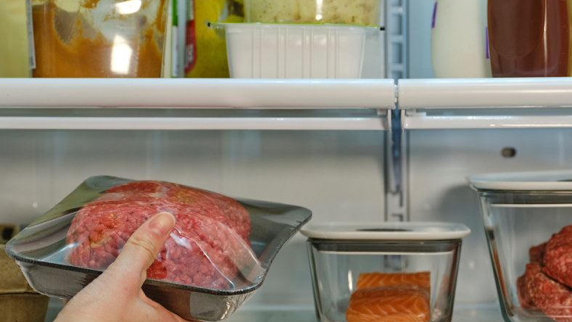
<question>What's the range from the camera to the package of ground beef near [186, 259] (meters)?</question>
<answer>0.618 m.</answer>
